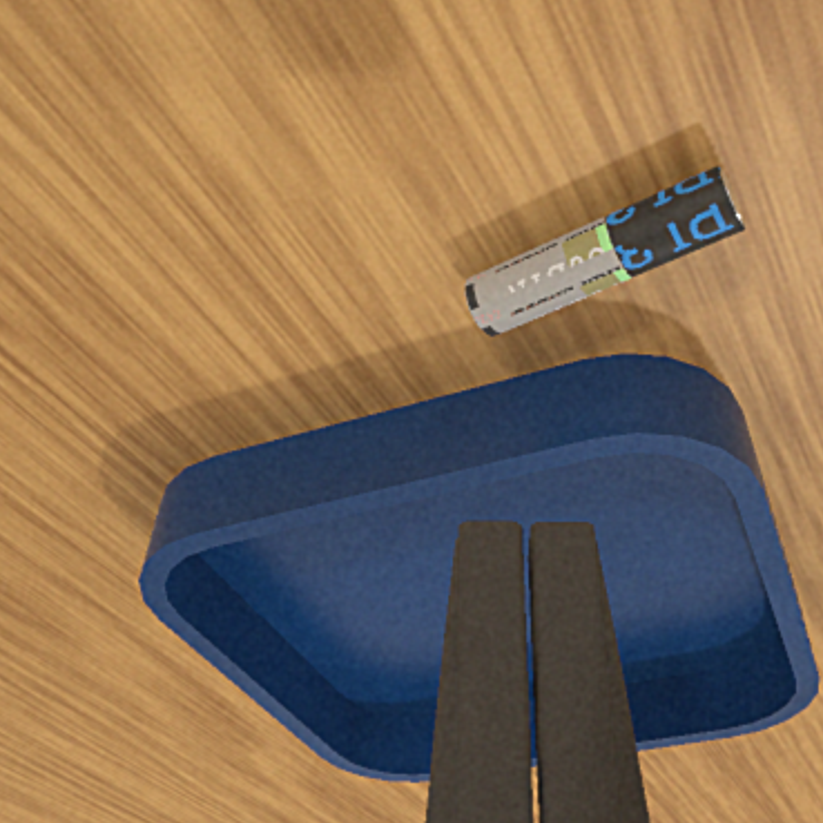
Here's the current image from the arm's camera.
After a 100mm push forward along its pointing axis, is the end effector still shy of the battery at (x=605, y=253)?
nope
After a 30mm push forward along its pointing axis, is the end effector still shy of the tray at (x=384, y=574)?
yep
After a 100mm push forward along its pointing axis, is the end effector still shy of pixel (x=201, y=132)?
nope
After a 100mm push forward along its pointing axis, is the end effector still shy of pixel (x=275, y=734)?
nope
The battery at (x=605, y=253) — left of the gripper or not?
nope
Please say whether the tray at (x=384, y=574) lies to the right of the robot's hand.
nope
